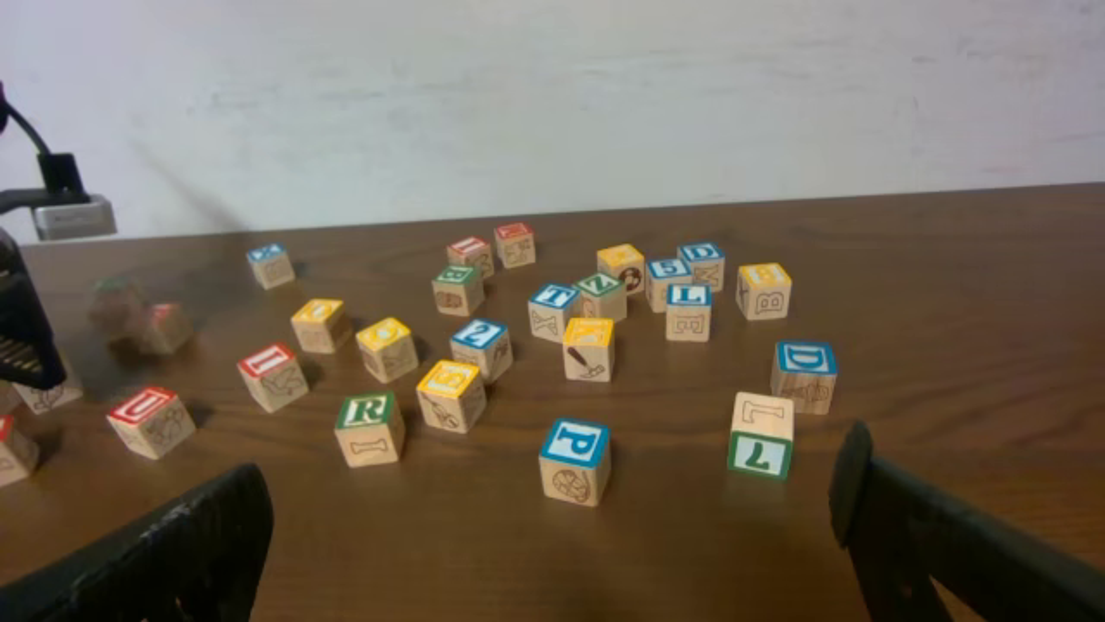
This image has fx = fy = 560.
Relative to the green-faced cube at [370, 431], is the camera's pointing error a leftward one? No.
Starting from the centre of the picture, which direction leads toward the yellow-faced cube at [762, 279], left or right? Right.
